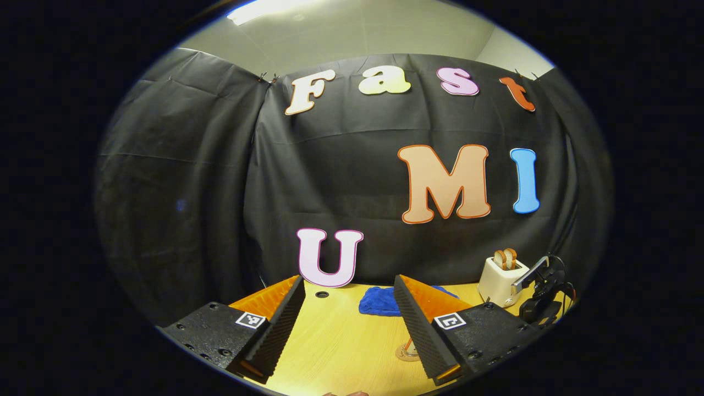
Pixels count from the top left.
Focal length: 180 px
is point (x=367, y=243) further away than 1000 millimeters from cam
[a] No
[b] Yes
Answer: a
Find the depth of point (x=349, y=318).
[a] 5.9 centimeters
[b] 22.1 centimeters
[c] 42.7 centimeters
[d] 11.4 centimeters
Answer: c
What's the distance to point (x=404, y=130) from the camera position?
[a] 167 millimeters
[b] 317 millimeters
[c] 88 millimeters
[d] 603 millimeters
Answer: d
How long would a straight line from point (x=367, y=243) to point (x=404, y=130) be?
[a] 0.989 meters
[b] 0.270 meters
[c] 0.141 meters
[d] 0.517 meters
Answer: d
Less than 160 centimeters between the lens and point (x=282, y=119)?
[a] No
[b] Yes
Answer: b
